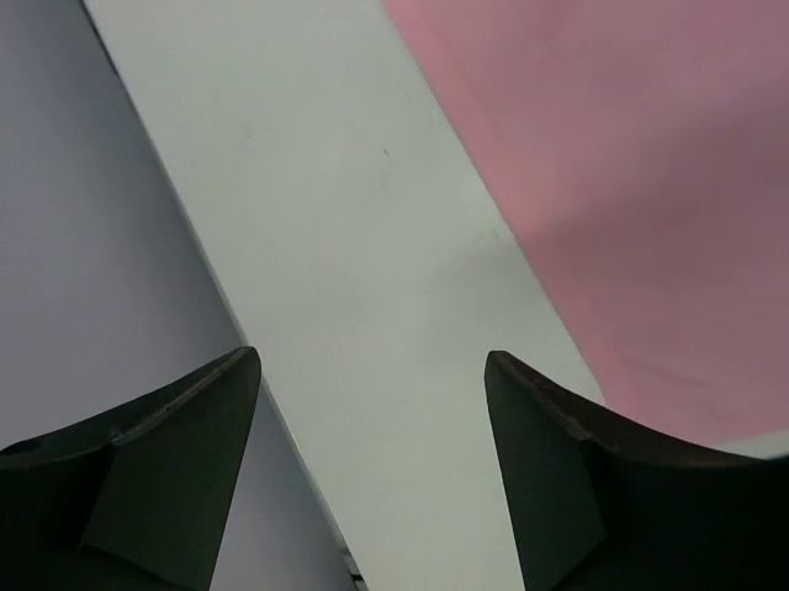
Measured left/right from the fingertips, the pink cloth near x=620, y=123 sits 114 mm to the right.
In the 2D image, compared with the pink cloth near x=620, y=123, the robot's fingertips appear lower.
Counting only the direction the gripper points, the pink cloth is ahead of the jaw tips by 127 mm.
